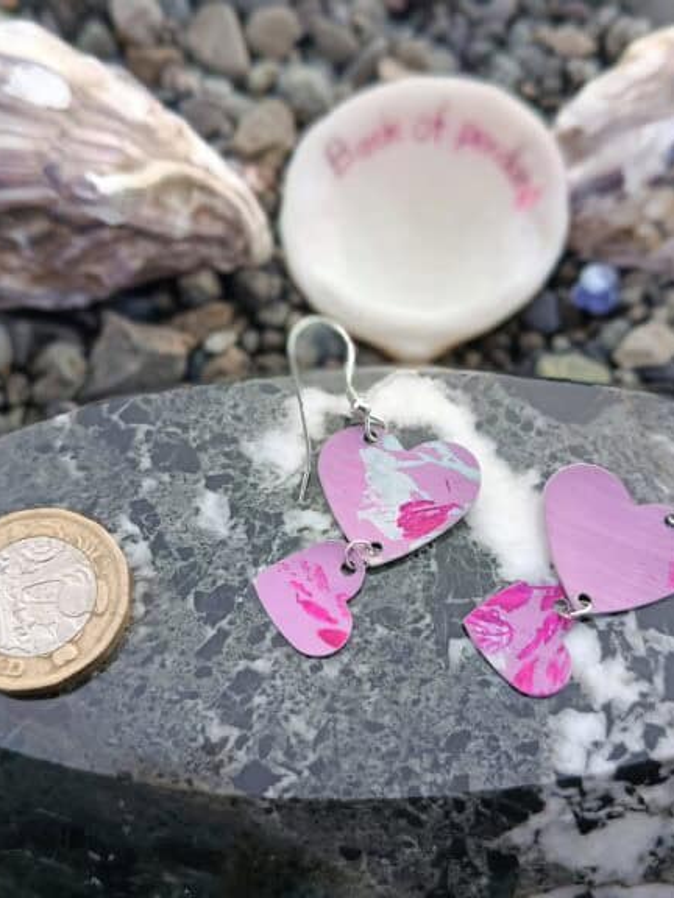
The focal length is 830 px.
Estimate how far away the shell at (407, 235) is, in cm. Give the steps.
Edges: (278, 219), (569, 219)
Real span ~ 5.8 cm
Span in pixels = 569 - 278 = 291 px
Depth = focal length * real span / span in pixels = 830 * 5.8 / 291 = 16.5 cm
